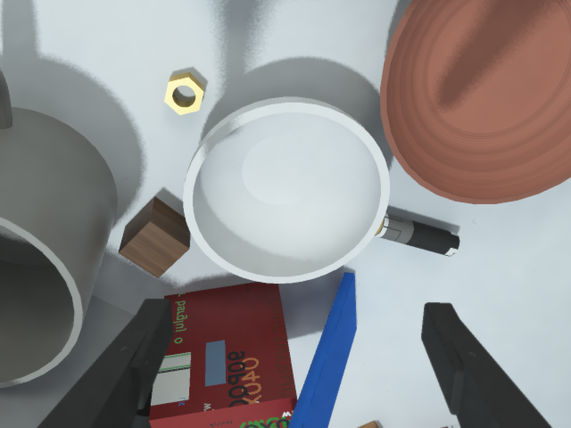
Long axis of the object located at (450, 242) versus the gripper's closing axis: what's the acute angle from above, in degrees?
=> 21 deg
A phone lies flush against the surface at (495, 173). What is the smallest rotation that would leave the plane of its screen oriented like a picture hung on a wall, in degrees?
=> 46 deg
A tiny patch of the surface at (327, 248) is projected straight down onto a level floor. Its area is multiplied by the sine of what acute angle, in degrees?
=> 18 deg
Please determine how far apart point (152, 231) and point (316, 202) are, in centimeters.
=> 8.7 centimetres
